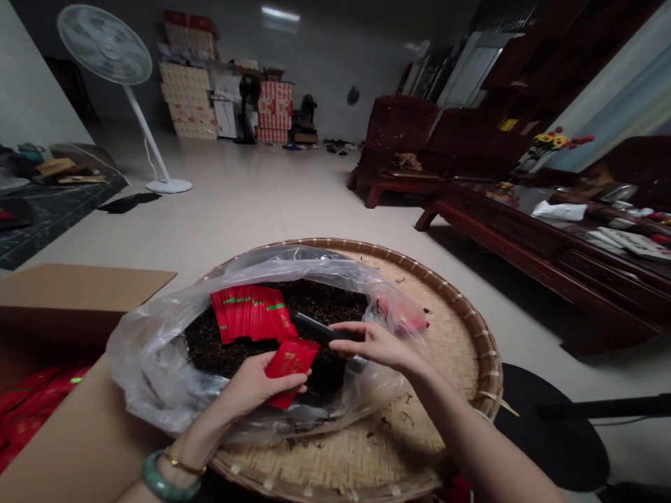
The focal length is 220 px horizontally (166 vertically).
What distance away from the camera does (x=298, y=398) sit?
352 millimetres

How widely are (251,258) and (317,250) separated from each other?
0.158 m

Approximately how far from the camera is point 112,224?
1.231 meters

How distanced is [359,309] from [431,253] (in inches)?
59.23

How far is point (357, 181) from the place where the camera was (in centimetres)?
230.6

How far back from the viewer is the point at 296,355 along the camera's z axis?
12.25 inches

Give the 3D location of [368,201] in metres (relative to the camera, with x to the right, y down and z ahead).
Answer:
(0.310, -0.630, 2.087)

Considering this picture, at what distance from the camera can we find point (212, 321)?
0.382 meters

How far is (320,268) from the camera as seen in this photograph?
44.2cm

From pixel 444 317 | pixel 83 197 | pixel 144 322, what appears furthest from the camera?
pixel 83 197

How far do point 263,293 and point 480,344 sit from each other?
0.491 meters

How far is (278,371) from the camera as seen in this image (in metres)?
0.300

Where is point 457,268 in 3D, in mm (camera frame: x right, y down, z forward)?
(901, 172, 1686)

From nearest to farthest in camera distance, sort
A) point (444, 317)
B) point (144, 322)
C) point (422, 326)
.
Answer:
point (144, 322) → point (422, 326) → point (444, 317)

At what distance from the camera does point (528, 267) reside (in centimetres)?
126.4

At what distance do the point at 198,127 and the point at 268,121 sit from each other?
1.240 m

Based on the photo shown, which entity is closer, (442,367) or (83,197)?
(442,367)

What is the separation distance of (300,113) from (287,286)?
5.513 m

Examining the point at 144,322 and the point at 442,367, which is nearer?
the point at 144,322

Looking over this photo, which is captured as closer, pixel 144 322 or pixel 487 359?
pixel 144 322

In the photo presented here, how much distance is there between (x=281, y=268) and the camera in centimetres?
40.5

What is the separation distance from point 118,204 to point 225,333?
6.005 ft

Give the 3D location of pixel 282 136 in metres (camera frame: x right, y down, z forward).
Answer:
(-1.023, -2.914, 4.101)
